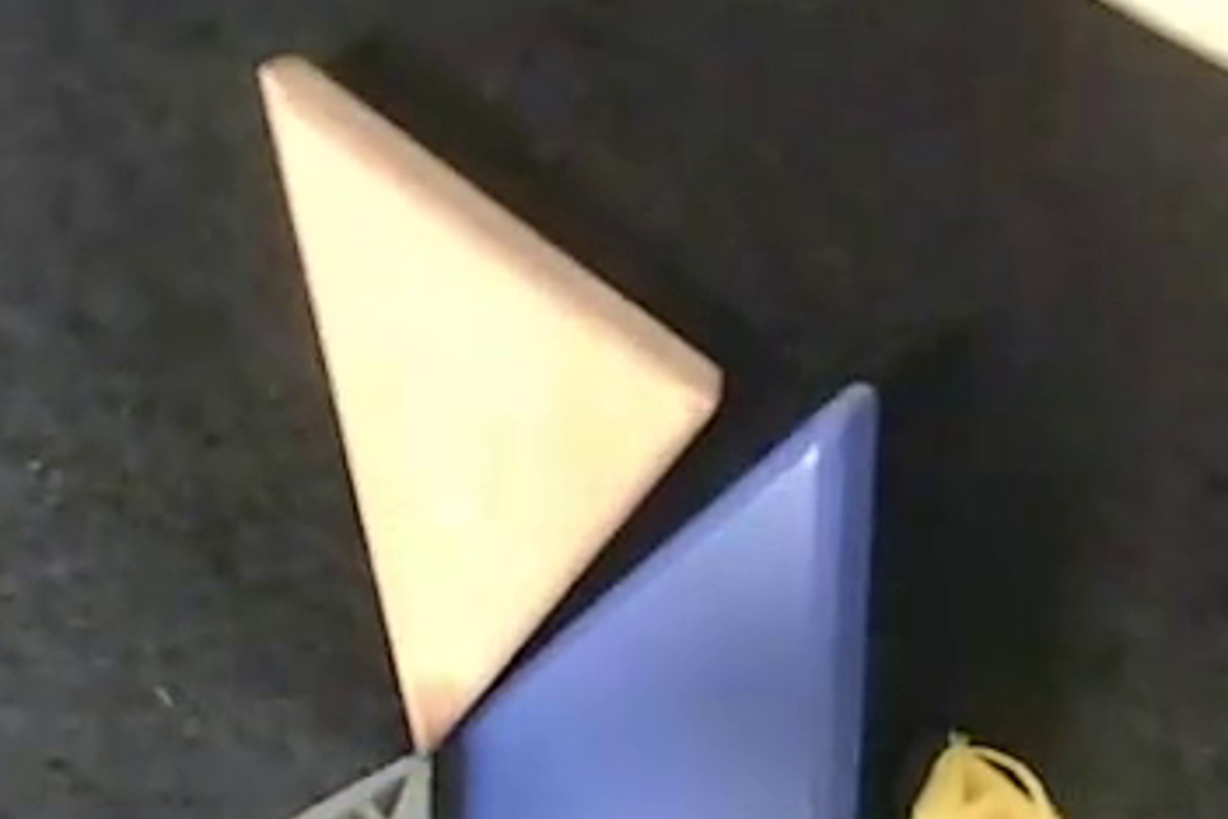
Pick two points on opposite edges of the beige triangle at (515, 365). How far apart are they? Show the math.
Real size ≈ 2.5 cm
Endpoints: (333, 409), (670, 329)
Size in the image = √((670 - 333)² + (409 - 329)²) = 346 px
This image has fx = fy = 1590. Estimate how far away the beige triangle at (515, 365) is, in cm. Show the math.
Depth = focal length · real size / size in the image = 1590 · 2.5 / 346 = 11.5 cm
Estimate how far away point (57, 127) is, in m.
0.11
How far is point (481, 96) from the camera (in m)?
0.10
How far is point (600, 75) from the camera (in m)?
0.10
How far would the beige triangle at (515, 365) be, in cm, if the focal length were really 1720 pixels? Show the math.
Depth = focal length · real size / size in the image = 1720 · 2.5 / 346 = 12.4 cm
